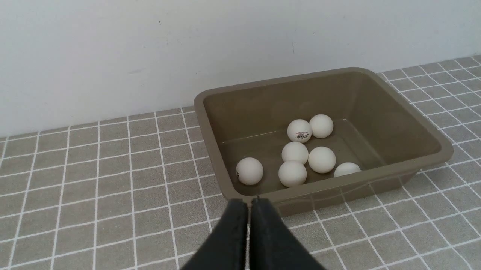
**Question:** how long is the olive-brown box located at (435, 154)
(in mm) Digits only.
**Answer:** 299

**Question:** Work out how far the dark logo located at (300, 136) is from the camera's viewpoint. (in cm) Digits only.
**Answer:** 54.7

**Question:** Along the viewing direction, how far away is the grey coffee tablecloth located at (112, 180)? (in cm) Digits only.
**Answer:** 49.6

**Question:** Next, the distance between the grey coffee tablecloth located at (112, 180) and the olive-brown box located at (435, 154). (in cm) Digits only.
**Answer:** 43.3

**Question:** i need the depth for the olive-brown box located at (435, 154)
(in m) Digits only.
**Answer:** 0.414

